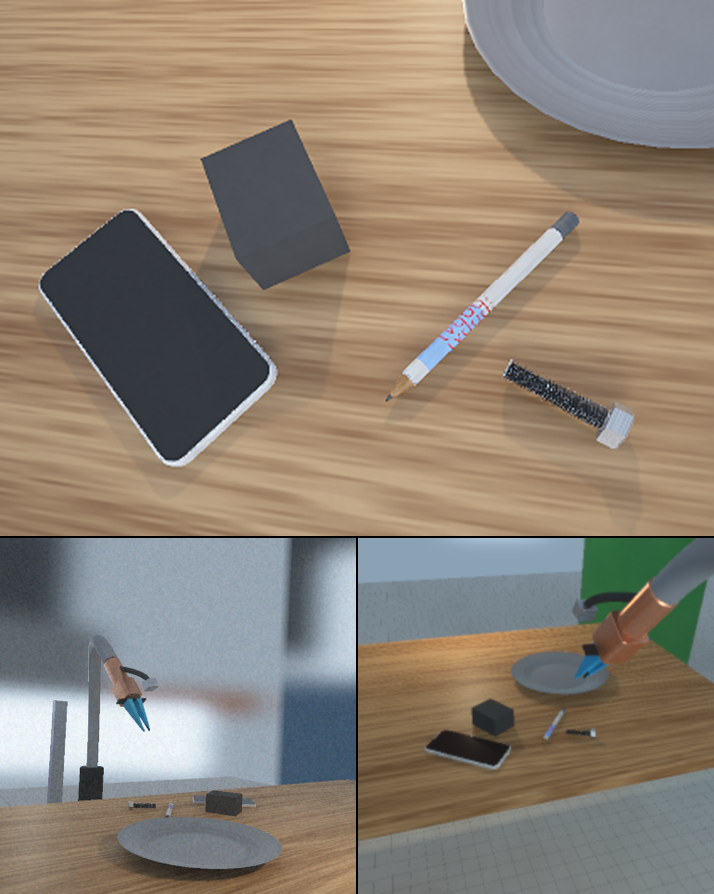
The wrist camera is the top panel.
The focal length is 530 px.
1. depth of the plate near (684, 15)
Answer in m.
Roughly 0.346 metres.
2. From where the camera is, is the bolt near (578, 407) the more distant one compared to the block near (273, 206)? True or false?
false
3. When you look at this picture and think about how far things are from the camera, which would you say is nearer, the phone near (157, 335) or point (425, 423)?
Looks like point (425, 423).
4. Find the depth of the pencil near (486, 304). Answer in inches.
Estimated at 11.1 inches.
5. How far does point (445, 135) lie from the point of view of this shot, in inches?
The camera is 13.6 inches from point (445, 135).
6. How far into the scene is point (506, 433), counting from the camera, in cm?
26.1 centimetres or so.
